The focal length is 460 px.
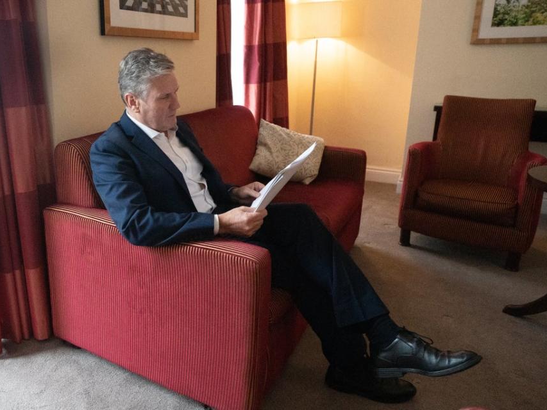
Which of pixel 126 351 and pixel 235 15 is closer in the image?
pixel 126 351

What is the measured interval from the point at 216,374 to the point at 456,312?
1.26m

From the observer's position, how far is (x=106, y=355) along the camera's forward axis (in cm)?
164

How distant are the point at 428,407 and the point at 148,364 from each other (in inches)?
36.9

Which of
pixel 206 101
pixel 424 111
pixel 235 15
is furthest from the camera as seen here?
pixel 424 111

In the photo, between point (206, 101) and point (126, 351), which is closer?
point (126, 351)

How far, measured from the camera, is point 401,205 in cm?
280

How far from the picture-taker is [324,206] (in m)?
2.23

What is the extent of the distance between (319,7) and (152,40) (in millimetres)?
2137

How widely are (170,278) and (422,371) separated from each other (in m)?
0.82

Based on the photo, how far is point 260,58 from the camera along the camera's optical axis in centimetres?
317

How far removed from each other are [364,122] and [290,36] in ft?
3.37

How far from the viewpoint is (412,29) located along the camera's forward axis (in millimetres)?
3945

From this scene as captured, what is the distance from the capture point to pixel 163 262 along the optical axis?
1.35 metres

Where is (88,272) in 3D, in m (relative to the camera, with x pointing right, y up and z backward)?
(-0.62, -0.23, -1.55)

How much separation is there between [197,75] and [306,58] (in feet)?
6.80

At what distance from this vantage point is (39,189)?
170cm

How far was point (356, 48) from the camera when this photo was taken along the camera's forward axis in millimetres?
4162

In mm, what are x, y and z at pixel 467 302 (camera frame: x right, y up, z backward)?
(928, -468, -2239)

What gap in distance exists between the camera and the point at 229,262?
1.26m

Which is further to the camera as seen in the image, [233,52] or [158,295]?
[233,52]

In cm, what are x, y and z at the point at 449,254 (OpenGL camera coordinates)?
(106, -29, -281)

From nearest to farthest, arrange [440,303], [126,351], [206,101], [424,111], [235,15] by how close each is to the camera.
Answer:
1. [126,351]
2. [440,303]
3. [206,101]
4. [235,15]
5. [424,111]
